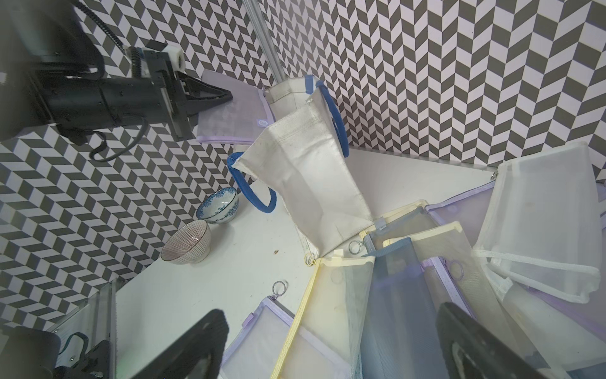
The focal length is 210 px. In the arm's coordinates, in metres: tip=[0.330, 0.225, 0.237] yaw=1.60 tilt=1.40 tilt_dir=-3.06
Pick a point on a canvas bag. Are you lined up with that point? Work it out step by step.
Canvas bag: pixel (305, 171)
Going straight down, the gripper lands: below the picture
Error right in the picture ≈ -0.043 m
Error up in the picture ≈ 0.242 m
Picture right, in the arm's axes = (cos(yaw), sin(yaw)) = (cos(1.60), sin(1.60)) = (-0.029, 1.000)
Picture up, in the arm's axes = (-sin(yaw), cos(yaw)) = (-1.000, -0.029)
Move = error right · picture right + error up · picture up = -0.043 · (-0.029, 1.000) + 0.242 · (-1.000, -0.029) = (-0.241, -0.050) m
New position = tip + move = (0.330, 0.225) + (-0.241, -0.050) = (0.089, 0.175) m
Length of the move = √((-0.241)² + (-0.050)²) = 0.246 m
Lined up (within 0.02 m)? 0.246 ≥ 0.02, so no
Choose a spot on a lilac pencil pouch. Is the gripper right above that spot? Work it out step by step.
Lilac pencil pouch: pixel (232, 121)
Going straight down, the gripper lands: below the picture
Error right in the picture ≈ -0.141 m
Error up in the picture ≈ 0.295 m
Picture right, in the arm's axes = (cos(yaw), sin(yaw)) = (cos(1.60), sin(1.60)) = (-0.029, 1.000)
Picture up, in the arm's axes = (-sin(yaw), cos(yaw)) = (-1.000, -0.029)
Move = error right · picture right + error up · picture up = -0.141 · (-0.029, 1.000) + 0.295 · (-1.000, -0.029) = (-0.291, -0.150) m
New position = tip + move = (0.330, 0.225) + (-0.291, -0.150) = (0.039, 0.075) m
Length of the move = √((-0.291)² + (-0.150)²) = 0.327 m
Lined up (within 0.02 m)? 0.327 ≥ 0.02, so no
